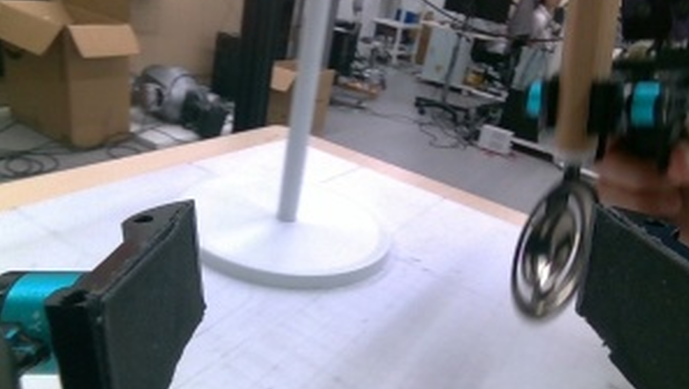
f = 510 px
1. Who's closer to the camera, the spot at pixel (502, 126) or the spot at pixel (460, 96)?
the spot at pixel (502, 126)
2. Who's closer to the camera, the spot at pixel (230, 24) or the spot at pixel (488, 181)?
the spot at pixel (488, 181)
3. Who's closer to the camera, the spot at pixel (388, 380) or the spot at pixel (432, 126)?
the spot at pixel (388, 380)
